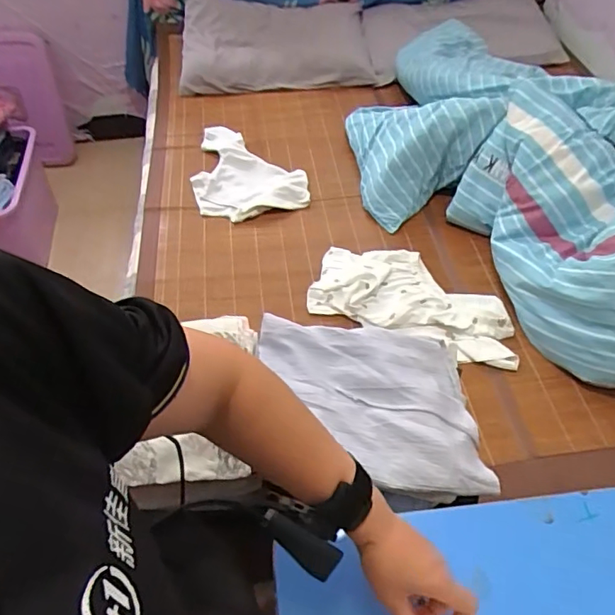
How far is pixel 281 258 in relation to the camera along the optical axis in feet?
4.369

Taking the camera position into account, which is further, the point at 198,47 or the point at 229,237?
the point at 198,47

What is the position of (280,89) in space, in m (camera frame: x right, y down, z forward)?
(-0.102, -0.812, 1.941)

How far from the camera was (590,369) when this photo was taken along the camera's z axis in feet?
3.372

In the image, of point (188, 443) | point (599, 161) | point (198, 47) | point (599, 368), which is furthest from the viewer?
point (198, 47)

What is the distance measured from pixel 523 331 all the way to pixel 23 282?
1098 mm

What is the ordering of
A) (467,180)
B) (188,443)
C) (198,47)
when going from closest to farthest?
1. (188,443)
2. (467,180)
3. (198,47)

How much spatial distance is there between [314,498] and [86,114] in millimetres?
2515

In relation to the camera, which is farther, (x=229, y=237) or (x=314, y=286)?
(x=229, y=237)

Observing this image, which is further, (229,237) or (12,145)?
(12,145)

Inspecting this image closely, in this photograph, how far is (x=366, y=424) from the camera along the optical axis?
690 millimetres

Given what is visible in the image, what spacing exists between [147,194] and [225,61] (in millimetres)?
776

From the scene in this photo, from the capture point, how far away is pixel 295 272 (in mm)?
1294

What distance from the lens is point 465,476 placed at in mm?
649

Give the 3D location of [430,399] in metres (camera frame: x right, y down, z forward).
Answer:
(0.167, 0.126, 0.708)

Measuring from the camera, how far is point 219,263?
135.3 centimetres

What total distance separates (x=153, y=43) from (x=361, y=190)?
120.2cm

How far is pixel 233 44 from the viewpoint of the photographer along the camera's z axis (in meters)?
1.931

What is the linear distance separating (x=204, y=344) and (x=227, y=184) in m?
1.197

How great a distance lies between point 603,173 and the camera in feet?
3.714

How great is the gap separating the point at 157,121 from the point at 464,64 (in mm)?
1045

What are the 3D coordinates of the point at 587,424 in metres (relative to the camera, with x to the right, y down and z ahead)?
(0.543, 0.227, 1.010)

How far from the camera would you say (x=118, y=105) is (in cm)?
242.2
